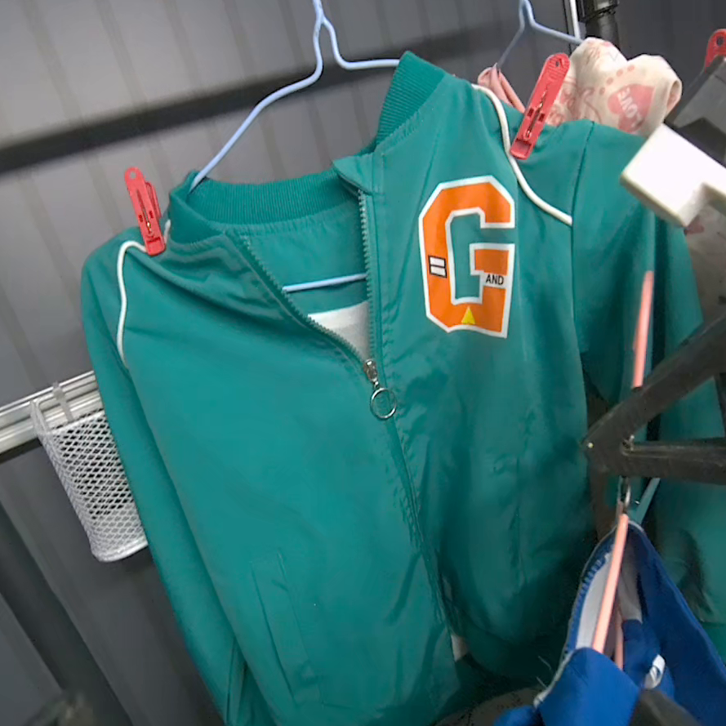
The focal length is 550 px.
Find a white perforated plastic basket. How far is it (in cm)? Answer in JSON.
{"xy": [78, 438], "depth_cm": 39.8}
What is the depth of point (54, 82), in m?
0.460
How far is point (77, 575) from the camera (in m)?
0.531
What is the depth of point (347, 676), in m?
0.404
